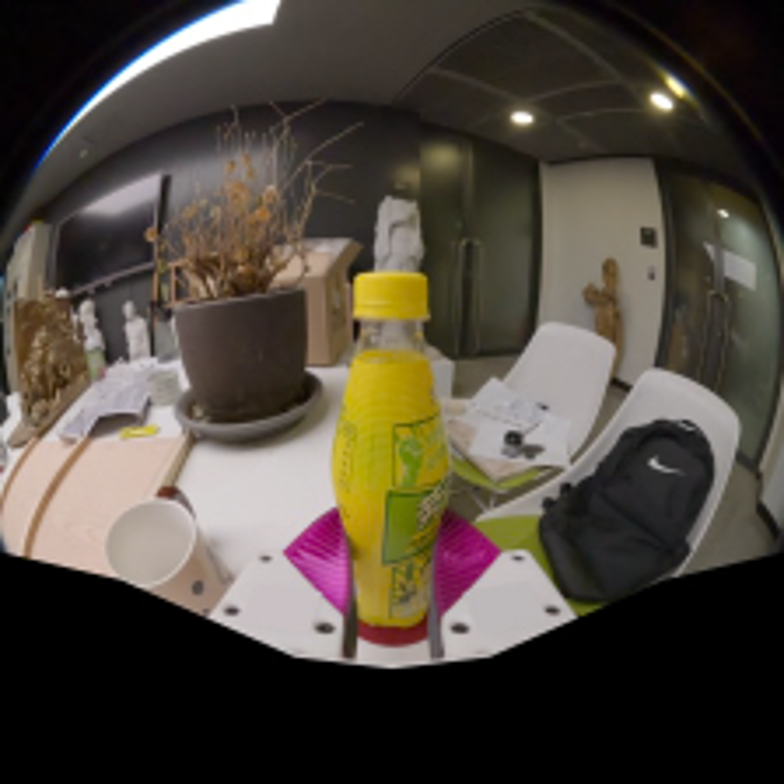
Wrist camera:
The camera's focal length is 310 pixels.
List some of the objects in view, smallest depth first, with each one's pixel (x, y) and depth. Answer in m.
- dark plant pot: [243, 358], 0.385 m
- plant saucer: [183, 411], 0.425 m
- cardboard box: [330, 330], 0.729 m
- white chair: [565, 369], 0.981 m
- white statue: [397, 236], 1.986 m
- brown wooden sculpture: [607, 306], 2.328 m

